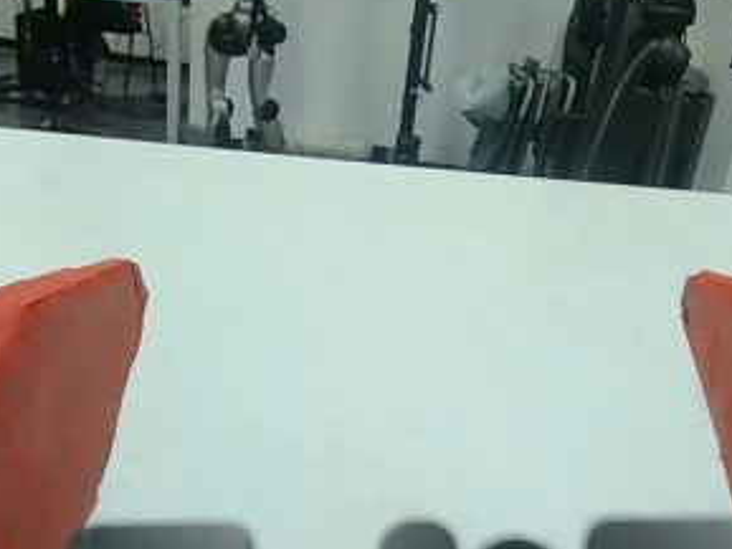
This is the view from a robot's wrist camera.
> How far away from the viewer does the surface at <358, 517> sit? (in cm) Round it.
22 centimeters
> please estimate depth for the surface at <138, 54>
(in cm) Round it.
420 centimeters
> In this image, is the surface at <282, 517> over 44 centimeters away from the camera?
nope
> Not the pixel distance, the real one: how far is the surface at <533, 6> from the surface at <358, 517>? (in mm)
2850 millimeters
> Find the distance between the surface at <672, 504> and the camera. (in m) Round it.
0.24 meters
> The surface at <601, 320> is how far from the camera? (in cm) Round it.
40 centimeters
